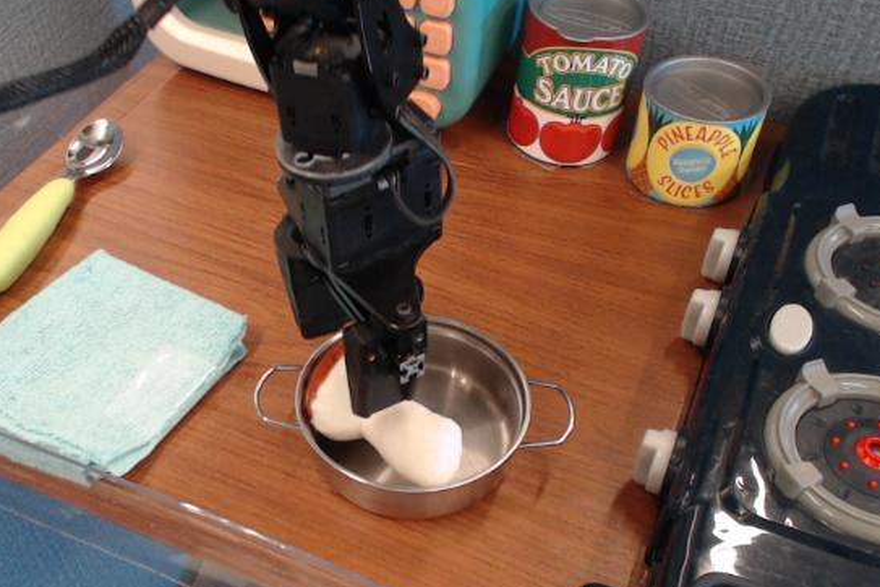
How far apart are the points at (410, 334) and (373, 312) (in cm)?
1.8
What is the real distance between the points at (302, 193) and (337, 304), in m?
0.08
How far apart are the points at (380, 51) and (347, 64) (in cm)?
1.1
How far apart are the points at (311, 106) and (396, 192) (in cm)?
4.6
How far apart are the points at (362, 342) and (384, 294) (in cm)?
2.0
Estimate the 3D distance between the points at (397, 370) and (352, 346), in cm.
1.9
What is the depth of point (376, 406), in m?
0.39
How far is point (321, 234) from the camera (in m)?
0.35
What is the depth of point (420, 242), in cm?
36.2
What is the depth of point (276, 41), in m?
0.32
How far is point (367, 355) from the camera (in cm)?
35.3
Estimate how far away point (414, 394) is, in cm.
38.9
